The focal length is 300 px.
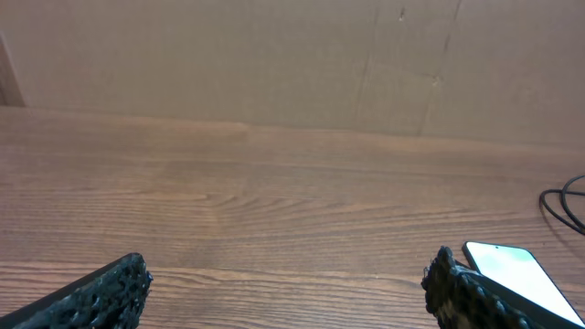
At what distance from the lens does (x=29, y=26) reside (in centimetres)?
53.1

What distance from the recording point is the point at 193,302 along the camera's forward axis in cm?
26.3

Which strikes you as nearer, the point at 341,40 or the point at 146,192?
the point at 146,192

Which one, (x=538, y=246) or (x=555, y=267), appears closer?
(x=555, y=267)

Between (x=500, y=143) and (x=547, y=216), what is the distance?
263 millimetres

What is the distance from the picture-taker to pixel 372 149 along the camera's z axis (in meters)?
0.561

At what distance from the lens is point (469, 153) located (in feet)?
1.920

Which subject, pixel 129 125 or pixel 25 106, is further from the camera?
pixel 25 106

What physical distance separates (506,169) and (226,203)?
50.1 cm

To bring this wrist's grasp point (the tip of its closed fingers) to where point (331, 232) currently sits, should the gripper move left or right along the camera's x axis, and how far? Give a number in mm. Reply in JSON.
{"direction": "right", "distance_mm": 47}

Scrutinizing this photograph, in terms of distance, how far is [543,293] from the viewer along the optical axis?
29.3 centimetres

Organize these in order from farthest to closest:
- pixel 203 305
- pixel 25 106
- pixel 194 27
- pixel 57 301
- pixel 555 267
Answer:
pixel 25 106, pixel 194 27, pixel 555 267, pixel 203 305, pixel 57 301

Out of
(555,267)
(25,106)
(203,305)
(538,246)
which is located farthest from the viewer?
(25,106)

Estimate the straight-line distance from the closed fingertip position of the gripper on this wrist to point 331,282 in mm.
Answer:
218

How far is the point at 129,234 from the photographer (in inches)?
12.84

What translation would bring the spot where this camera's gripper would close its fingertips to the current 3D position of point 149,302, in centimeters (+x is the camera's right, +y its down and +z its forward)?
(-12.6, 8.7, 16.4)

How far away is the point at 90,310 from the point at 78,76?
2.167 ft

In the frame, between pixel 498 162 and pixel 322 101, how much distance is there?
35.7 cm

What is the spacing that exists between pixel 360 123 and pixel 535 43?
0.356 m

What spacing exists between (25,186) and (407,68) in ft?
2.108

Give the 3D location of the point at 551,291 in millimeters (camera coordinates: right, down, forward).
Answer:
(260, 128, 296)

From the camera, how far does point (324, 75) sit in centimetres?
58.3

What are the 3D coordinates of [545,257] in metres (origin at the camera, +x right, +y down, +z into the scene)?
(0.300, 0.110, 0.350)

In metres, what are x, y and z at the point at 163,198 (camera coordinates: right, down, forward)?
(-0.169, 0.044, 0.385)

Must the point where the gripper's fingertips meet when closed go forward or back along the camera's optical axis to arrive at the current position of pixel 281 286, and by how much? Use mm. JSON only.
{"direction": "forward", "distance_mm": 190}

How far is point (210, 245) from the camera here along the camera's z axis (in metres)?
0.323

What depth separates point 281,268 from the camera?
304 millimetres
